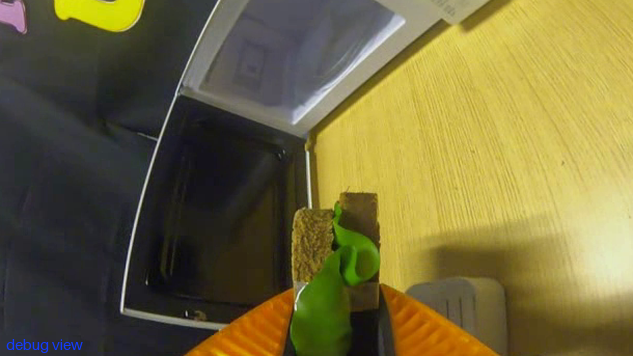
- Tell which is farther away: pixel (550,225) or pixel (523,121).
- Pixel (523,121).
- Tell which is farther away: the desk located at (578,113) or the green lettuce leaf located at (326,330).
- The desk.
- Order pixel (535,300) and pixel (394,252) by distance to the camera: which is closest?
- Pixel (535,300).
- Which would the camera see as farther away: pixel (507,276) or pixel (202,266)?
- Pixel (202,266).
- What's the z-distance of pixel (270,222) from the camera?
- 43 cm.
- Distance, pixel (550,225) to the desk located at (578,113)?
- 10 cm.
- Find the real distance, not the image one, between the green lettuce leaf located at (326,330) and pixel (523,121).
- 24 cm.
